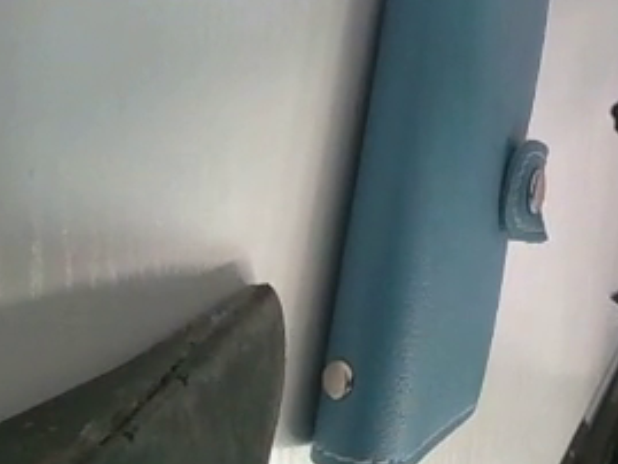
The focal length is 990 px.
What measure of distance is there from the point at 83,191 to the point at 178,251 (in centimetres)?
2.1

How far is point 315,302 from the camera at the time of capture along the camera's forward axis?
6.93 inches

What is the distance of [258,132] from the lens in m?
0.147

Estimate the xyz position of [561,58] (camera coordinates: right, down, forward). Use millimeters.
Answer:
(80, -55, 303)

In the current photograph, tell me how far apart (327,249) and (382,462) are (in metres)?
0.040

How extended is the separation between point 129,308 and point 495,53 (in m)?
0.086

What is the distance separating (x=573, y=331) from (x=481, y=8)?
27.1 centimetres

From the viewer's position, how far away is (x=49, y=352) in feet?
0.382

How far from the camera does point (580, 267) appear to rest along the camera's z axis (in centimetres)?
40.1

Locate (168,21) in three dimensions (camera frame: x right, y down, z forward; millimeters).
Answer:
(-16, -25, 124)

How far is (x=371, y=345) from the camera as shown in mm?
173

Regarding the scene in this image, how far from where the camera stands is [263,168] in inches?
5.94

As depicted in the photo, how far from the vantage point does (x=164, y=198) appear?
13.0 centimetres

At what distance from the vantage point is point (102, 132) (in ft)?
0.383

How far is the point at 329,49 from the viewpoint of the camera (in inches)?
6.40

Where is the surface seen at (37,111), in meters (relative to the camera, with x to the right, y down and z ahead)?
(-0.027, -0.012, 0.108)

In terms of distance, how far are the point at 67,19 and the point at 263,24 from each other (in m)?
0.040

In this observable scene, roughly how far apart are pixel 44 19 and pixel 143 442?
0.141ft
